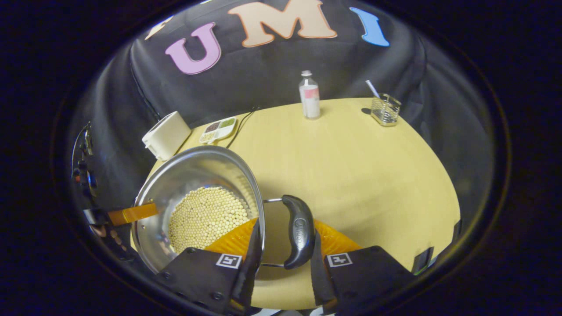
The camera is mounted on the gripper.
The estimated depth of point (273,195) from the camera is 11.6 inches.
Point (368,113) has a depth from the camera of 17.8 inches.
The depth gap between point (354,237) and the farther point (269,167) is 6.2 inches.
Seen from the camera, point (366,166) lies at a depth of 11.8 inches.
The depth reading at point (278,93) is 21.8 inches.
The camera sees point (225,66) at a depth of 16.6 inches.
